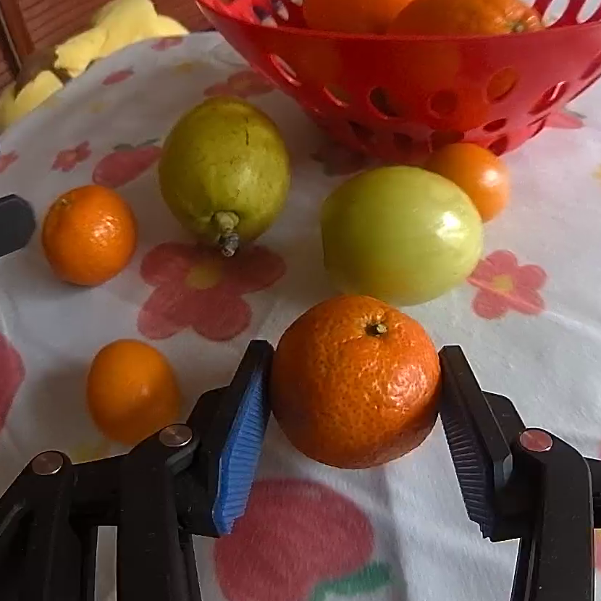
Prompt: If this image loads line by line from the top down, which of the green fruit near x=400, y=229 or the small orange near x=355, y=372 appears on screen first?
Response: The green fruit

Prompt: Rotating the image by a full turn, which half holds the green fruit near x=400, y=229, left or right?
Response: Right

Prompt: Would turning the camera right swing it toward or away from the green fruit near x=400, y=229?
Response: Toward

